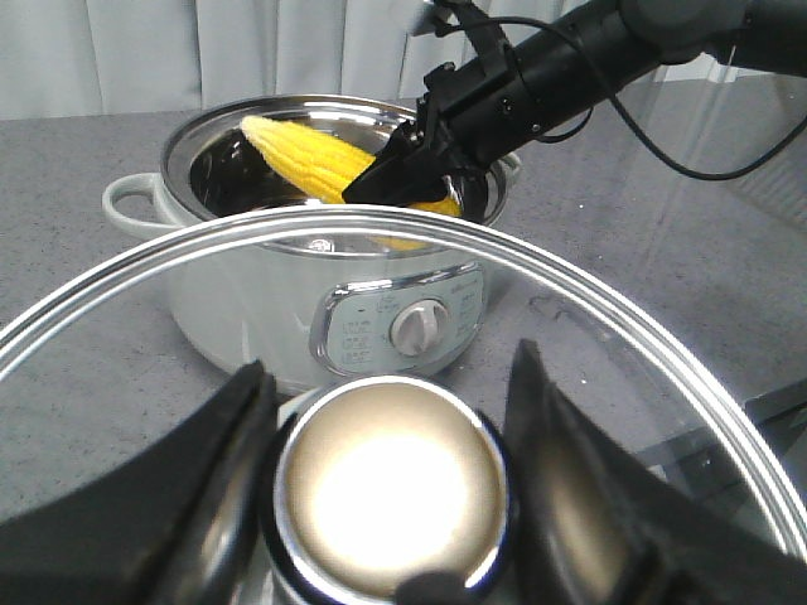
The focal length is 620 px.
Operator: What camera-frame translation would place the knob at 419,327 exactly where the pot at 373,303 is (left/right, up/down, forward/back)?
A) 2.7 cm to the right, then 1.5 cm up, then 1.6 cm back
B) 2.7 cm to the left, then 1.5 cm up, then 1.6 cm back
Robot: B
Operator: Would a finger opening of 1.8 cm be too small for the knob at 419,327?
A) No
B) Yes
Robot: B
